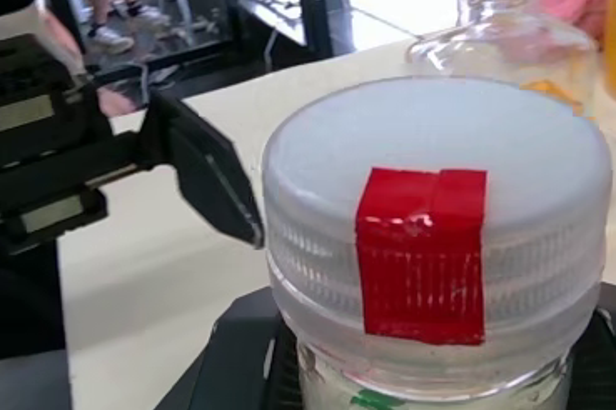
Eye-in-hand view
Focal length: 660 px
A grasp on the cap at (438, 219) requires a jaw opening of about 3.4 centimetres.
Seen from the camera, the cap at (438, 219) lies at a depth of 5.8 centimetres.
